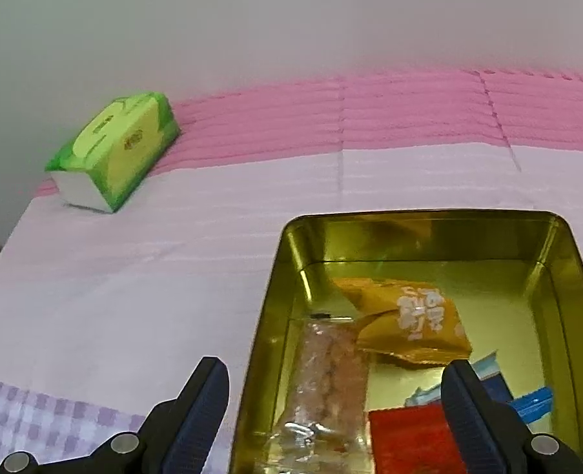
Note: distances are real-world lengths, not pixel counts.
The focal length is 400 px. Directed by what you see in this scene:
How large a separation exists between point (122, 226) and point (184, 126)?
0.530ft

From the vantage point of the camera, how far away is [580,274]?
0.553 feet

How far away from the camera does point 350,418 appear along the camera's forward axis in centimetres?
17.8

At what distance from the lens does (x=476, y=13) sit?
349mm

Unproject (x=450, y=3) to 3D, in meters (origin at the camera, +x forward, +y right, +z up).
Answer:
(0.347, 0.163, 0.253)

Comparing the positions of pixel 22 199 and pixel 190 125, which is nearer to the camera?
pixel 190 125

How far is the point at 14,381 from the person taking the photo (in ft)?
0.874

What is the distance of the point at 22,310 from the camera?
320 millimetres

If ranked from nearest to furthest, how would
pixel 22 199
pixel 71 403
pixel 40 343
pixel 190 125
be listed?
pixel 71 403, pixel 40 343, pixel 190 125, pixel 22 199

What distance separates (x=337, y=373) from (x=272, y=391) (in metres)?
0.035

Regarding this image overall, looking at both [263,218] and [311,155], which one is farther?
[311,155]

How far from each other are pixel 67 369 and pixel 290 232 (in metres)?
0.204

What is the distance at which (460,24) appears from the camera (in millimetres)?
363

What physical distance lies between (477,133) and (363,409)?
26.5 cm

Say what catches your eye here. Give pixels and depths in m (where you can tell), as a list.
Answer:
- orange packet [409,320]: 0.187 m
- clear-wrapped bar [325,398]
- green tissue pack [115,152]: 0.364 m

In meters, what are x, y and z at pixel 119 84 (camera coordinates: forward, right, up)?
(0.481, -0.239, 0.209)

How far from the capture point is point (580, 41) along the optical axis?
33.0 centimetres

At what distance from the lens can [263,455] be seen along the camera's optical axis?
0.563ft
